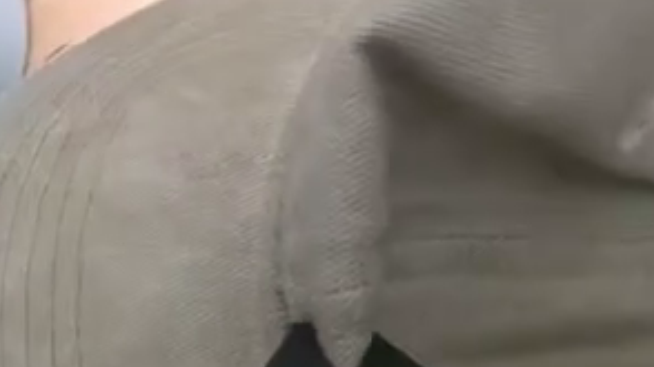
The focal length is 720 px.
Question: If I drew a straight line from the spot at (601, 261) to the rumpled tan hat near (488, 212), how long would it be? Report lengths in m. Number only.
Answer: 0.022

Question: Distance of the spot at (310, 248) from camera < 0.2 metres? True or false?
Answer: True.

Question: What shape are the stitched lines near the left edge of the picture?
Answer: They are gently curved lines running roughly parallel to each other.

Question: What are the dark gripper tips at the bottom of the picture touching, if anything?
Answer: They are touching a fold of greyish-tan fabric.

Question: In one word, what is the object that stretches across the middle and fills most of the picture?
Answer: Cap

